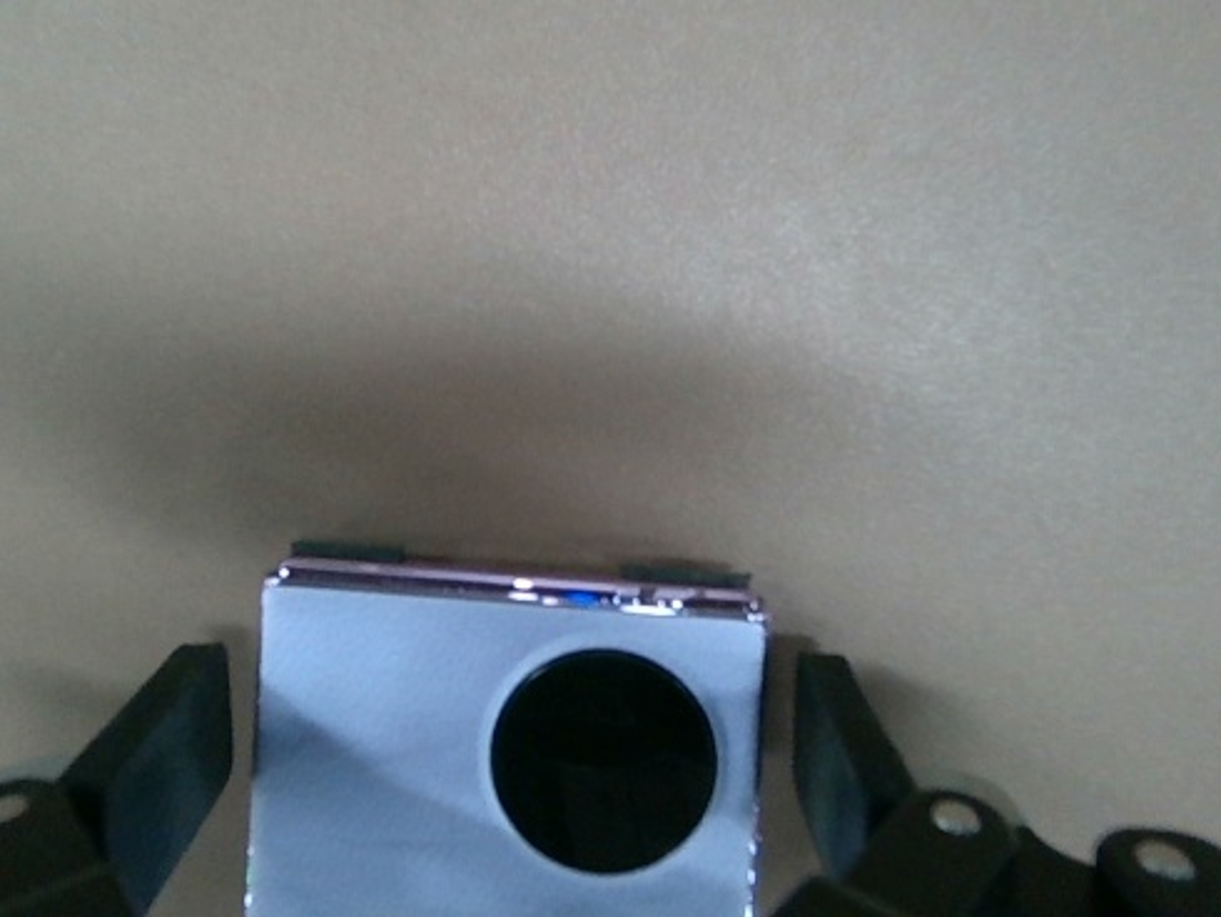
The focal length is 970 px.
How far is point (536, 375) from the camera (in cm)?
15.4
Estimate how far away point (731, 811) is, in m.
0.135
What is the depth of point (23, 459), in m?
0.158
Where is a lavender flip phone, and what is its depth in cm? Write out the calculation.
Pixel: (509, 741)
Edges: (257, 730), (757, 754)
Apparent size = √((757 - 257)² + (754 - 730)²) = 501 px
True size ≈ 7.2 cm
Depth = focal length · true size / apparent size = 970 · 7.2 / 501 = 13.9 cm
